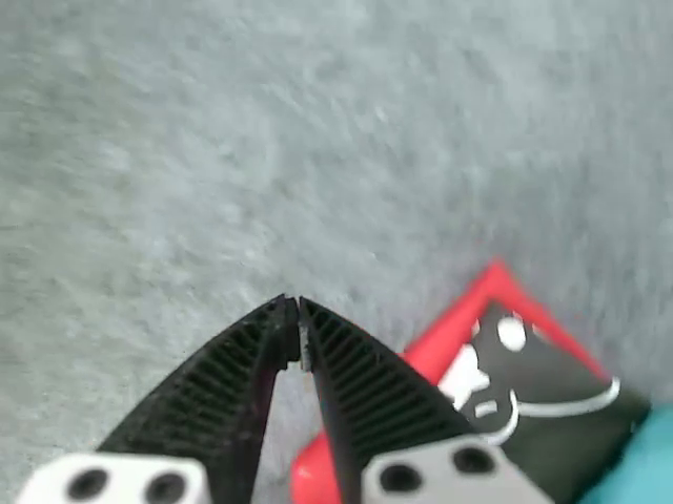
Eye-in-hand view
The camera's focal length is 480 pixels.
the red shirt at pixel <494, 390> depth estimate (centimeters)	20.0
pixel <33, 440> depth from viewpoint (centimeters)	22.3
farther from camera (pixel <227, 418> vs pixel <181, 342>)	pixel <181, 342>
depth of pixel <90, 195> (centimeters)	20.2
